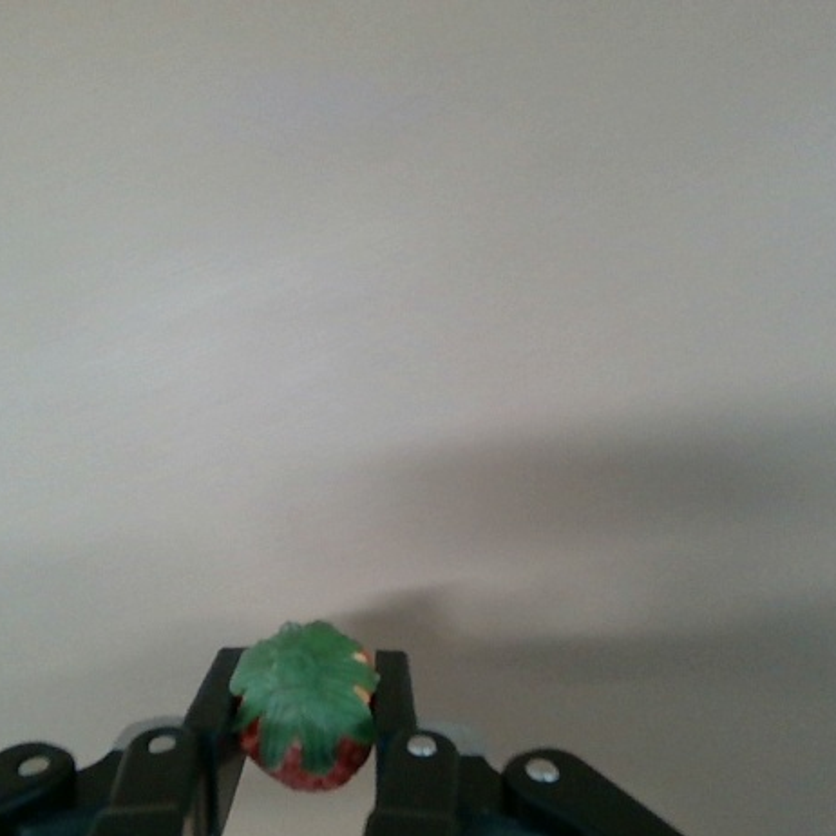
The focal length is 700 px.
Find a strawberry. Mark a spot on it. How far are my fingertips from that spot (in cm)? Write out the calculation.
Where the fingertips would meet: at (314, 692), depth ≈ 16.4 cm
Strawberry: at (303, 686), depth ≈ 13.2 cm
Forward = object depth − fingertip depth = 13.2 − 16.4 = -3.2 cm
Right of the fingertips ≈ 0.0 cm
Down from the fingertips ≈ -1.3 cm
Distance = √(forward² + right² + down²) = √((-3.2)² + 0.0² + (-1.3)²) = 3.5 cm
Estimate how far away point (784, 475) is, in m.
0.18
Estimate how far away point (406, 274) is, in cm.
19.2
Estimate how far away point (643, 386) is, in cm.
18.4
